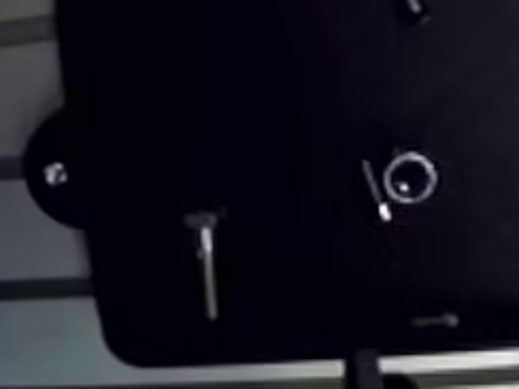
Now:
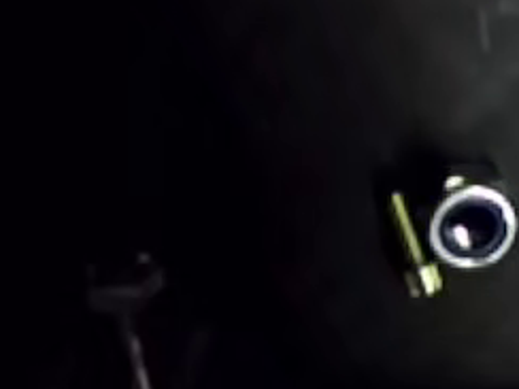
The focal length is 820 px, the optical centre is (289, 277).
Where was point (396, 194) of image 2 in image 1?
[365, 161]
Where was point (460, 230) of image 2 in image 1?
[404, 184]
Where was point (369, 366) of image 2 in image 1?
[351, 276]
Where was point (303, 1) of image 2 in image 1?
[311, 49]
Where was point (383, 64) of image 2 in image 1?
[357, 85]
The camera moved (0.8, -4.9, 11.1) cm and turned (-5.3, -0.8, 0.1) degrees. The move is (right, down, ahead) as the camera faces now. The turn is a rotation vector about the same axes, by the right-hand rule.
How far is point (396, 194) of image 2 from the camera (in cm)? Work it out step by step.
In image 1: (365, 161)
Lens distortion: small
Corrected for the turn = (365, 161) rotated by (5.3, 0.8, -0.1) degrees = (378, 82)
Parallax in y = 82 - 194 = -112 px
Pixels from centre = 82 - 277 = -195 px
Depth = (focal length × move down - pixels from centre × move ahead) / parallax = (820 × (-4.9) - (-195) × 11.1) / (-112) = (-4018 - (-2164.5)) / (-112) = -1853.5 / (-112) = 16.5 cm
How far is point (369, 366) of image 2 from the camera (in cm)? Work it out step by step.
In image 1: (351, 276)
Lens distortion: small
Corrected for the turn = (351, 276) rotated by (5.3, 0.8, -0.1) degrees = (363, 200)
Parallax in y = 200 - 366 = -166 px
Pixels from centre = 200 - 277 = -77 px
Depth = (focal length × move down - pixels from centre × move ahead) / parallax = (820 × (-4.9) - (-77) × 11.1) / (-166) = (-4018 - (-854.7)) / (-166) = -3163.3 / (-166) = 19.1 cm
